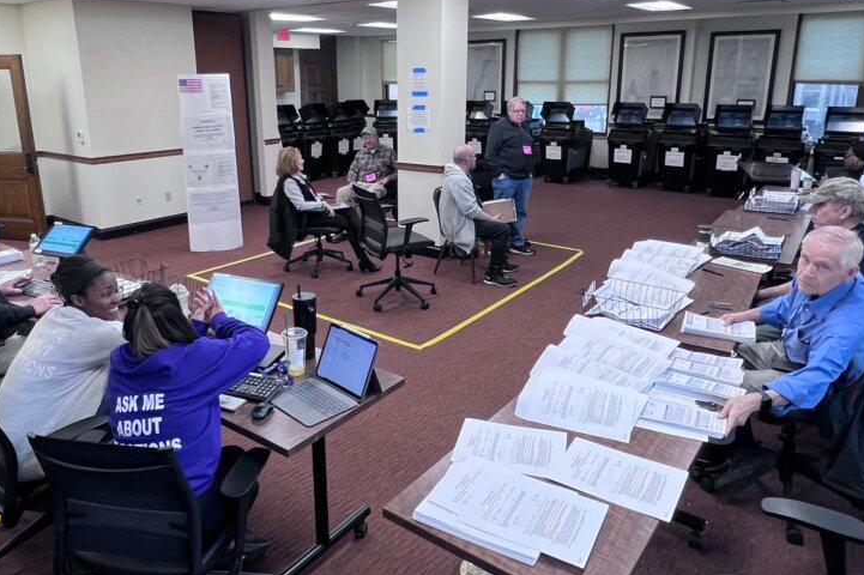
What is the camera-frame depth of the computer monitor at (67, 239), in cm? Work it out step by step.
Opposite edges: (33, 251), (95, 229)
Physical span across the view ≈ 39.4 cm
Span in the image = sqrt((95 - 33)^2 + (251 - 229)^2) = 66 px
Focal length ≈ 650 px
Distance = focal length * physical span / span in the image = 650 * 39.4 / 66 = 388.0 cm
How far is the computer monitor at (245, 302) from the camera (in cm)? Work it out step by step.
Opposite edges: (208, 285), (276, 308)
Physical span across the view ≈ 29.7 cm
Span in the image = sqrt((276 - 208)^2 + (308 - 285)^2) = 72 px
Distance = focal length * physical span / span in the image = 650 * 29.7 / 72 = 268.1 cm
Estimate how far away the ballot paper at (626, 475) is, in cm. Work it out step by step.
Opposite edges: (559, 456), (680, 498)
Physical span across the view ≈ 34.4 cm
Span in the image = sqrt((680 - 559)^2 + (498 - 456)^2) = 128 px
Distance = focal length * physical span / span in the image = 650 * 34.4 / 128 = 174.7 cm
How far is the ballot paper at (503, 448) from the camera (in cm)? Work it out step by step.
Opposite edges: (457, 437), (564, 453)
Physical span across the view ≈ 31.3 cm
Span in the image = sqrt((564 - 457)^2 + (453 - 437)^2) = 108 px
Distance = focal length * physical span / span in the image = 650 * 31.3 / 108 = 188.4 cm
